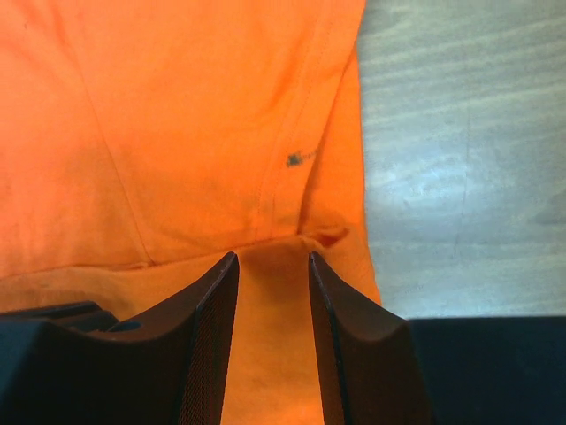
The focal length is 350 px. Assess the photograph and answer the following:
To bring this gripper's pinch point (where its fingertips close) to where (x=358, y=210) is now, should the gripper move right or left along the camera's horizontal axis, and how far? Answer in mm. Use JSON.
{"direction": "right", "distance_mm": 40}

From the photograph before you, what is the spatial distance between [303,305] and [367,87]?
111mm

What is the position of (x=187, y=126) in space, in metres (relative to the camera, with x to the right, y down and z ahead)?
(-0.049, -0.044, 0.174)

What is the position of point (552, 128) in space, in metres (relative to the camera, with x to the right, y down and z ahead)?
(0.125, -0.040, 0.161)

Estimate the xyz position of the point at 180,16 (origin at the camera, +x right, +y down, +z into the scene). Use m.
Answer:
(-0.053, -0.100, 0.174)

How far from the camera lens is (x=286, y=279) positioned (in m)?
0.166

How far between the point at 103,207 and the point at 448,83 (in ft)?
0.610

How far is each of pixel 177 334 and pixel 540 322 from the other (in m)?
0.060

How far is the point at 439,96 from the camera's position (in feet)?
0.547

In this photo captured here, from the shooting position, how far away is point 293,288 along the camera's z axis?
6.56 inches

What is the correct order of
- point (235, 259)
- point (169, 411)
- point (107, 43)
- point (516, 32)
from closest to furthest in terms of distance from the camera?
point (169, 411)
point (235, 259)
point (516, 32)
point (107, 43)

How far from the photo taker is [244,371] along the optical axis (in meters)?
0.173

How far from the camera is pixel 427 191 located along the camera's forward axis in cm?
17.0

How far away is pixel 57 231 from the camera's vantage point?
18.7cm

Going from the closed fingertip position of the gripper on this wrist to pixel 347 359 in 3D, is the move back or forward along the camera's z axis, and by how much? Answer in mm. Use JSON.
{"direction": "back", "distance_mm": 96}

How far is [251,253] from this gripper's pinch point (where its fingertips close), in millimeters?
20

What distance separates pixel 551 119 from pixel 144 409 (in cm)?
19.6

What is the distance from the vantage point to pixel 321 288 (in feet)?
0.335

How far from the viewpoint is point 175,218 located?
175 millimetres

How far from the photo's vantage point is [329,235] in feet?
0.523

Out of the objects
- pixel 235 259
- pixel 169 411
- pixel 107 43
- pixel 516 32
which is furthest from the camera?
pixel 107 43

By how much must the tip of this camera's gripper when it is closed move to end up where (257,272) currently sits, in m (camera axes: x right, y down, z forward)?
(-0.007, 0.008, 0.018)

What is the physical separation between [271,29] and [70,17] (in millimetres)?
111

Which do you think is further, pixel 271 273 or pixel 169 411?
pixel 271 273

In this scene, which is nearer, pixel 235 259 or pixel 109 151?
pixel 235 259

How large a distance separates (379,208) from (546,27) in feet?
0.368
